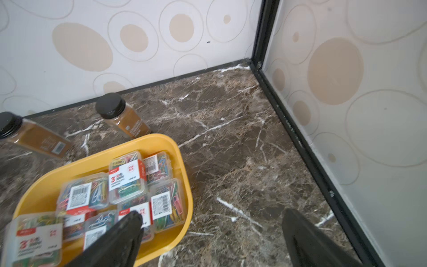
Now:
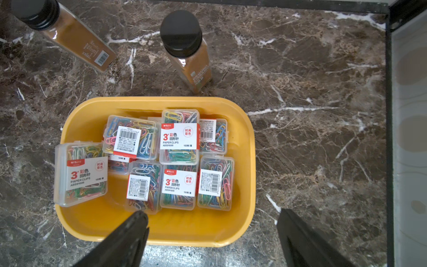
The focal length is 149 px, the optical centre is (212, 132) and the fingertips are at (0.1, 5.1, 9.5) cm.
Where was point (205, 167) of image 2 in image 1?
[155, 194]
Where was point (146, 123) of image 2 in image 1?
[96, 177]
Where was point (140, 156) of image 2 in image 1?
[92, 205]
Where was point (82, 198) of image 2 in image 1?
out of view
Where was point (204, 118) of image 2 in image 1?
[147, 157]
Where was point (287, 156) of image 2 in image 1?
[222, 161]
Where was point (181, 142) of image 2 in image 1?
[126, 178]
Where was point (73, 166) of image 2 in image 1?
[23, 235]
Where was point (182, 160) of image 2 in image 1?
[130, 193]
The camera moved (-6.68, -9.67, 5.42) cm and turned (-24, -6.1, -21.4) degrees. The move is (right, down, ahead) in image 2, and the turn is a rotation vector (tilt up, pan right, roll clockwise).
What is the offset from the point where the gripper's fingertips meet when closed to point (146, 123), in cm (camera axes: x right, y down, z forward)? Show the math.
In image 1: (96, 177)
Lens distortion: small, but non-square pixels can throw off triangulation
Depth by eye ≈ 20.5 cm
Right of the camera = (x - centre x) · depth / focal length = (146 - 212) · 20.5 / 149 = -9.1 cm
Down from the camera = (y - centre y) · depth / focal length = (123 - 132) · 20.5 / 149 = -1.2 cm
From the fingertips = (right, down, depth) - fingertips = (-9.1, -1.2, 20.5) - (0.1, 5.1, 9.5) = (-9.2, -6.3, 11.0) cm
Is that point where the fingertips would close? no
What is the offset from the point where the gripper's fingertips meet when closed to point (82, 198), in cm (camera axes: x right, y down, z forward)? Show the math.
In image 1: out of view, so can't triangulate
Depth by eye ≈ 18.6 cm
Right of the camera ≈ -16.4 cm
Down from the camera ≈ 7.7 cm
From the fingertips = (right, down, depth) - fingertips = (-16.4, 7.7, 18.6) - (0.1, 5.1, 9.5) = (-16.5, 2.6, 9.1) cm
Is that point where the fingertips would close? no
